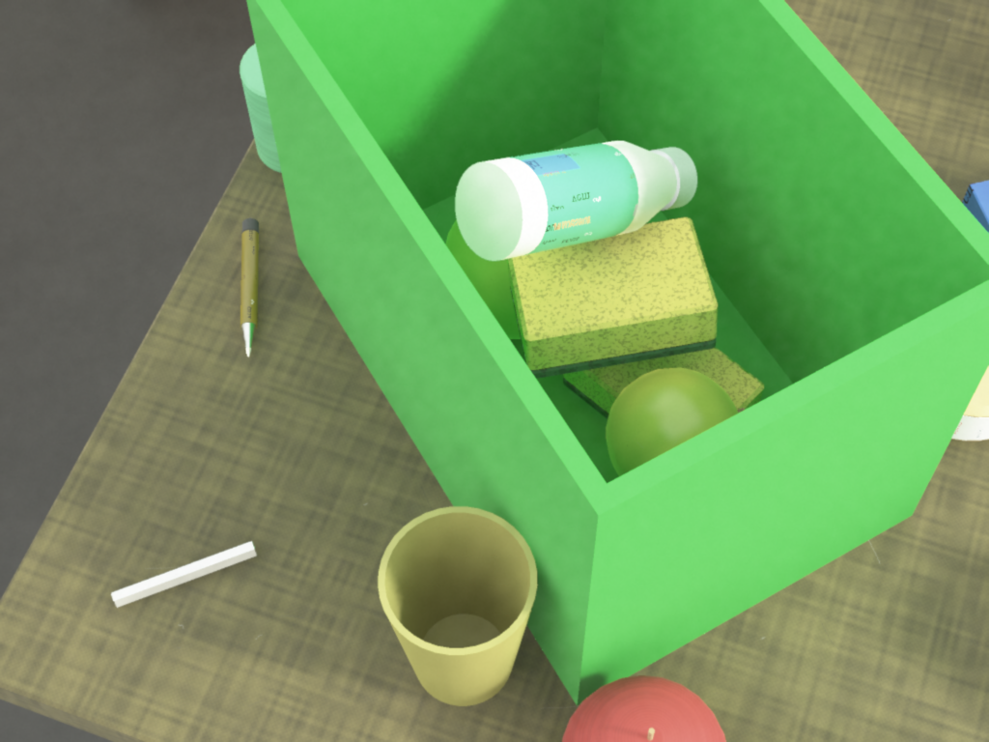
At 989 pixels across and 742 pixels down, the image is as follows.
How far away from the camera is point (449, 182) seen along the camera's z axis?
91.8 cm

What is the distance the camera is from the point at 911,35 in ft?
3.249

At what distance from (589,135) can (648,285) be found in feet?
0.663

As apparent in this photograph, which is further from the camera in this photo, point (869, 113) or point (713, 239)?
point (713, 239)

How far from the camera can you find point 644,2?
2.691 ft

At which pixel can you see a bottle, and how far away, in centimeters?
(568, 196), 73.2 centimeters

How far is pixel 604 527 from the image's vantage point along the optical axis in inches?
23.93

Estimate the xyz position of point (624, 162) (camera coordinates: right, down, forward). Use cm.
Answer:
(6.1, -9.7, 76.1)

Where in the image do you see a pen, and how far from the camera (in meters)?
(249,281), 0.896 meters

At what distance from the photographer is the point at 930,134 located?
37.52 inches

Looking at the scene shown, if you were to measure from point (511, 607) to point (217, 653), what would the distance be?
15.0cm

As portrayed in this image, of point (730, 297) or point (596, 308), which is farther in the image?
point (730, 297)

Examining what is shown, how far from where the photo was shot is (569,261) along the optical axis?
0.787 m

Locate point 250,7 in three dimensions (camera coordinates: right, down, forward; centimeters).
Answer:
(-11.0, -16.3, 73.4)

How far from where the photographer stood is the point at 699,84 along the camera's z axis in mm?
806

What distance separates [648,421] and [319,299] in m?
0.231

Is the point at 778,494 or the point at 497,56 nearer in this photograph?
the point at 778,494

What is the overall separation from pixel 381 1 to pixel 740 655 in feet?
1.177

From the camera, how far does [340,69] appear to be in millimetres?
791
